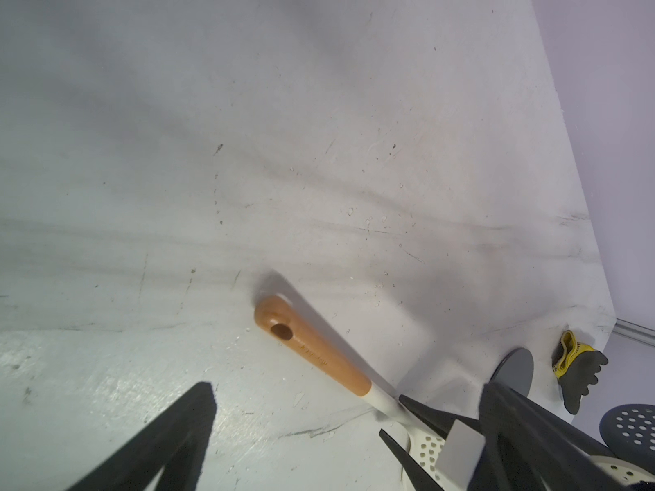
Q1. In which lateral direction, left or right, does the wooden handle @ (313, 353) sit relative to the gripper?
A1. left

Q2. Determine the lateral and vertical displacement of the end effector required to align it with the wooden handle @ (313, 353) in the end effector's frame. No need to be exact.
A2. left 3 cm and down 7 cm

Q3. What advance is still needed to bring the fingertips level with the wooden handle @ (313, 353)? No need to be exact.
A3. 9 cm

